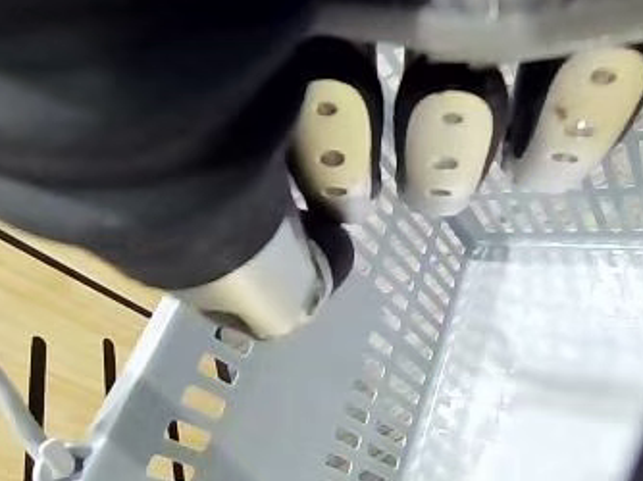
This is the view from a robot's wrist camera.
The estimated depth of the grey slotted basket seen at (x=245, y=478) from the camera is 23.2 centimeters.
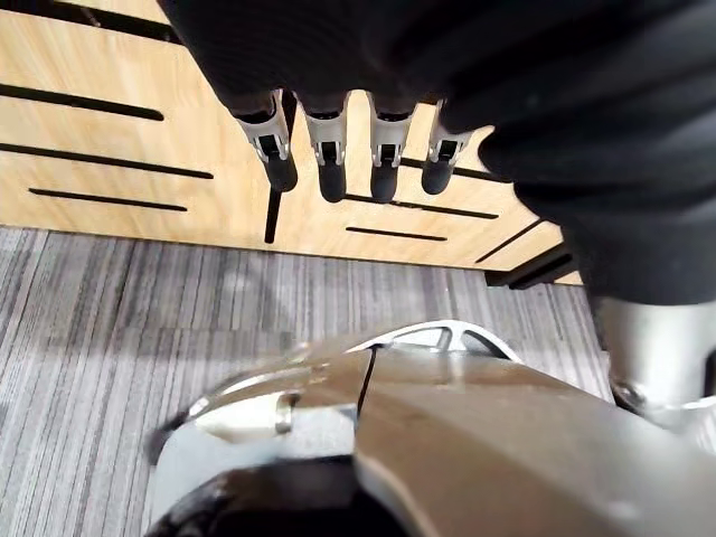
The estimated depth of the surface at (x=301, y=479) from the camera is 16.1 centimeters.
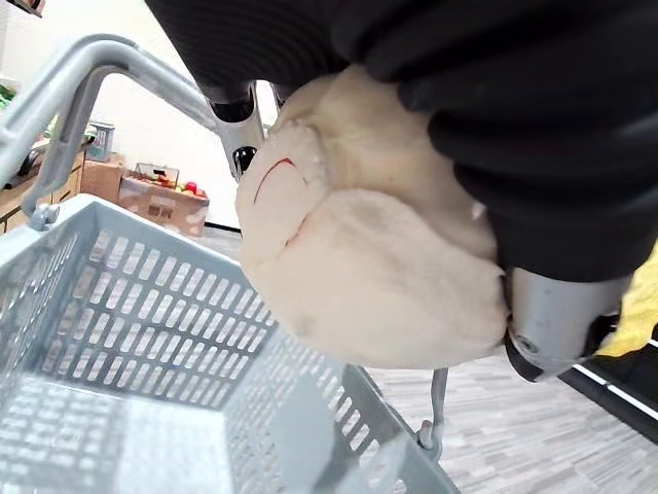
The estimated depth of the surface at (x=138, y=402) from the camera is 32.6 centimeters.
